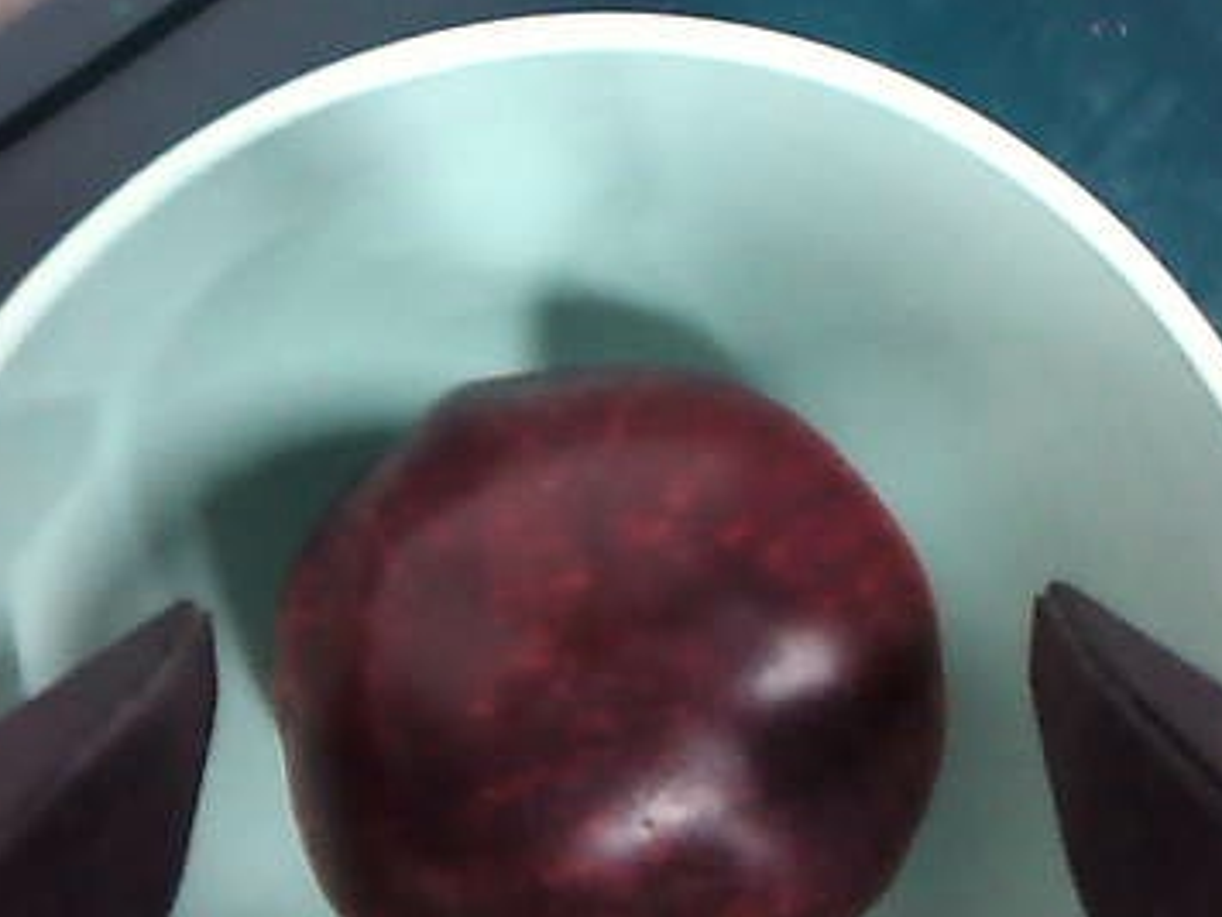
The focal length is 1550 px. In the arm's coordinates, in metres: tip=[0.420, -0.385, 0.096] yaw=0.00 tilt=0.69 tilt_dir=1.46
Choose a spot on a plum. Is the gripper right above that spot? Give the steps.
Plum: at (612, 695)
Going straight down, the gripper lands at: (642, 639)
Gap right in the picture ≈ -0.003 m
Gap up in the picture ≈ -0.005 m
Picture right, in the arm's axes = (cos(yaw), sin(yaw)) = (cos(0.00), sin(0.00)) = (1.000, 0.000)
Picture up, in the arm's axes = (-sin(yaw), cos(yaw)) = (0.000, 1.000)
Move = gap right × picture right + gap up × picture up = -0.003 × (1.000, 0.000) + (-0.005) × (0.000, 1.000) = (-0.003, -0.005) m
Target = tip + move = (0.420, -0.385) + (-0.003, -0.005) = (0.417, -0.390) m
Length of the move = √((-0.003)² + (-0.005)²) = 0.006 m
Lined up (within 0.02 m)? 0.006 < 0.02, so yes
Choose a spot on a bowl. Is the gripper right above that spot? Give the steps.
Bowl: at (1124, 369)
Going straight down, the gripper lands at: (642, 639)
Gap right in the picture ≈ 0.045 m
Gap up in the picture ≈ 0.024 m
Picture right, in the arm's axes = (cos(yaw), sin(yaw)) = (cos(0.00), sin(0.00)) = (1.000, 0.000)
Picture up, in the arm's axes = (-sin(yaw), cos(yaw)) = (0.000, 1.000)
Move = gap right × picture right + gap up × picture up = 0.045 × (1.000, 0.000) + 0.024 × (0.000, 1.000) = (0.045, 0.024) m
Target = tip + move = (0.420, -0.385) + (0.045, 0.024) = (0.465, -0.361) m
Length of the move = √(0.045² + 0.024²) = 0.051 m
Lined up (within 0.02 m)? 0.051 ≥ 0.02, so no
